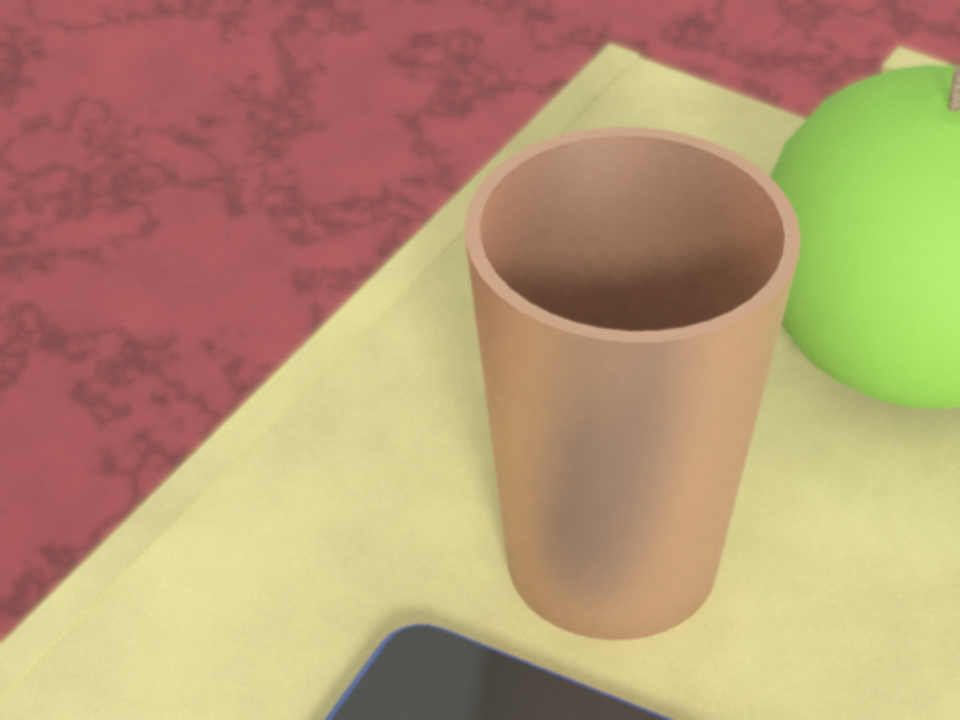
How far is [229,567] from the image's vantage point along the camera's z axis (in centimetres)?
58.4

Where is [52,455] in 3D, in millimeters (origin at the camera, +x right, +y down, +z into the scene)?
(-347, 78, 2182)

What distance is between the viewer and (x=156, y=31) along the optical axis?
2.614 m

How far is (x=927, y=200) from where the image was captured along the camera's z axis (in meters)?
0.573

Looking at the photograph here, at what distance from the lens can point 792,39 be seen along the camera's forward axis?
102.84 inches

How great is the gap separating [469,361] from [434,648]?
9.7 centimetres

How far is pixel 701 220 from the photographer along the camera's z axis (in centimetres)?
55.0

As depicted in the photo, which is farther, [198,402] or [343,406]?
[198,402]

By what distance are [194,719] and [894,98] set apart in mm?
203

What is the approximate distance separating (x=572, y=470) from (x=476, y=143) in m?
1.971

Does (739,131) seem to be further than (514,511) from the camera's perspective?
Yes

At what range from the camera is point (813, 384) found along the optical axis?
0.628m

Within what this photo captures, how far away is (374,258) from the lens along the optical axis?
236.6 cm

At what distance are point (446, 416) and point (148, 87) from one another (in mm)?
1971

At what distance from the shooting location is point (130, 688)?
0.559 m

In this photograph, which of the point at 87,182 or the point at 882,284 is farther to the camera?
the point at 87,182

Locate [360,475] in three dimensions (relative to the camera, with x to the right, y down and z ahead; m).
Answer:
(-0.027, 0.026, 0.605)

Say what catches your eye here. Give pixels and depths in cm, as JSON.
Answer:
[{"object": "cup", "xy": [618, 406], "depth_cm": 51.2}]
